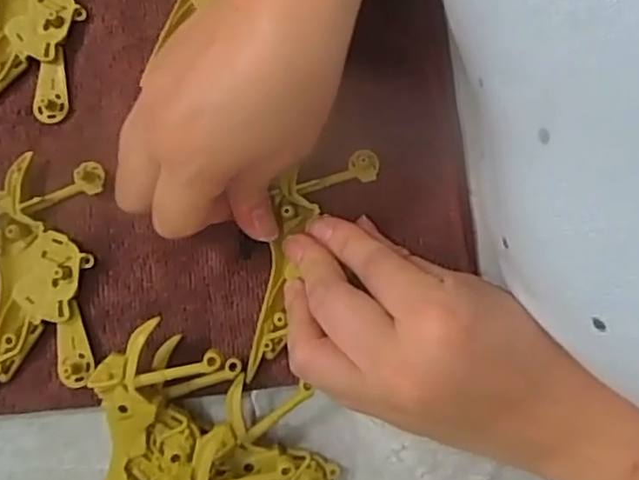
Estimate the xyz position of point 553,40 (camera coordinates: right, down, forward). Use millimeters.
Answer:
(75, -64, 208)

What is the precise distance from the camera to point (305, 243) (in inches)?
11.41

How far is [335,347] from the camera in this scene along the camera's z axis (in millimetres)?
257

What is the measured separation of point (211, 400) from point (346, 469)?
0.218 ft

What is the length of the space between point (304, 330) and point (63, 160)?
0.466 feet

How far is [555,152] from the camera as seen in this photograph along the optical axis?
217mm

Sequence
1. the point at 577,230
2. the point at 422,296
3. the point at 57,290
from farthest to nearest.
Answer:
the point at 57,290
the point at 422,296
the point at 577,230

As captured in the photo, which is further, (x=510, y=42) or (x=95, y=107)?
(x=95, y=107)

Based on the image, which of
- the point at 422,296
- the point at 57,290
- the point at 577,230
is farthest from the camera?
the point at 57,290

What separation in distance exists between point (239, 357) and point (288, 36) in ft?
0.467

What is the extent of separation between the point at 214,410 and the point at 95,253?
8.8 cm

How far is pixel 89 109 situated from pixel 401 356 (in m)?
0.185

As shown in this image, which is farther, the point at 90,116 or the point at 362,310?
the point at 90,116

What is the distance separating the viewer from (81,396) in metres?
0.300

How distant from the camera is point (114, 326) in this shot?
0.988ft

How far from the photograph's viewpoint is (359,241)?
27.9 centimetres

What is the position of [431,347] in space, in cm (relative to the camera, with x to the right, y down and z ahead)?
(3.9, 3.7, 23.6)

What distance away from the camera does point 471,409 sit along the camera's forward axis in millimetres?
247

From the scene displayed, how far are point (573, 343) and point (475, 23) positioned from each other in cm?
12.0

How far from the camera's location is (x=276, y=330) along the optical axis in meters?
0.298

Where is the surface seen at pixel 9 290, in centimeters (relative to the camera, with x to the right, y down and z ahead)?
(-13.7, 2.2, 30.0)

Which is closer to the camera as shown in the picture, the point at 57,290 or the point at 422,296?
the point at 422,296

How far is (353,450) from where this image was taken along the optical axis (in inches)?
12.01
